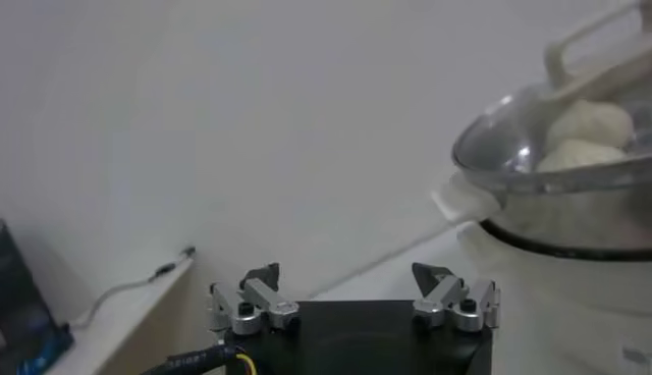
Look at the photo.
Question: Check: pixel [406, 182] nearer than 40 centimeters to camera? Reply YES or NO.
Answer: NO

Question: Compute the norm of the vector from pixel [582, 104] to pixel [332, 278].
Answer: They're about 520 millimeters apart.

